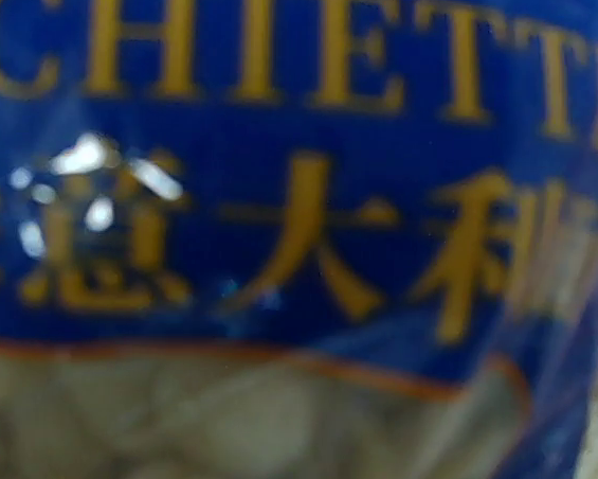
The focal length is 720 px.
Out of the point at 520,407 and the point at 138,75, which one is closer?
the point at 138,75

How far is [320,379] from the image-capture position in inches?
3.26

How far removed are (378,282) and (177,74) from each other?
33 mm

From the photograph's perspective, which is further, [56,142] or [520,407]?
[520,407]

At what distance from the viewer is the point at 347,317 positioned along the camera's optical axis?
3.25 inches

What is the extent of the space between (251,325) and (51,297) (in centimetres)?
2.3

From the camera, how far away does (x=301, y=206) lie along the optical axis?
0.256ft

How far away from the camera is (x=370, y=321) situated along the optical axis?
0.08 metres

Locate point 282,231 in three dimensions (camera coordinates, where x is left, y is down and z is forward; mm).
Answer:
(2, -1, 78)

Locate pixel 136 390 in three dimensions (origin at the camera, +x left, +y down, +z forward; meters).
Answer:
(0.018, 0.017, 0.079)

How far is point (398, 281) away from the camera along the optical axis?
8.3 centimetres

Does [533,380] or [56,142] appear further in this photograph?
[533,380]

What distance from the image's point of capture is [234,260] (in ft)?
0.26

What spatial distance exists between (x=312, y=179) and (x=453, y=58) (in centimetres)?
2.2

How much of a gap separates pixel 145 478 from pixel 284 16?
5.5 centimetres

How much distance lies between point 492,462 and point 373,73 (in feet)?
0.18

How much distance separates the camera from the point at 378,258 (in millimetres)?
82

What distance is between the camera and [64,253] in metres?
0.07

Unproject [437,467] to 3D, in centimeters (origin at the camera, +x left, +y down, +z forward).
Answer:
(-1.9, 3.0, 8.9)

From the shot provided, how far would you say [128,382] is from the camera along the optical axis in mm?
79

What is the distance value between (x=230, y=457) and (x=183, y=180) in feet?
0.11
